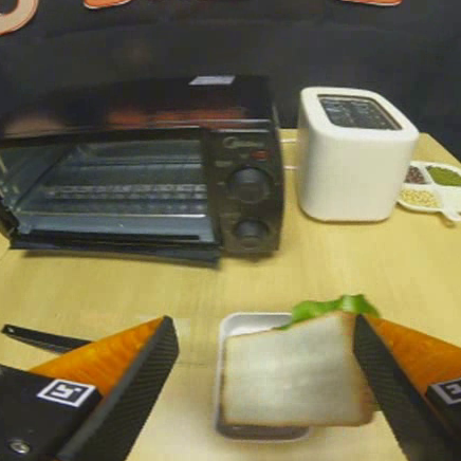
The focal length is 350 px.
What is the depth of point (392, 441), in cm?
20.9
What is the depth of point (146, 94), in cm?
36.9
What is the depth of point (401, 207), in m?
0.46
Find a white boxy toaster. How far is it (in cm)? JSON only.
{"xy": [358, 136], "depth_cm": 34.1}
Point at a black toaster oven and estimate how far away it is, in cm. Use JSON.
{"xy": [128, 168], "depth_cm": 49.0}
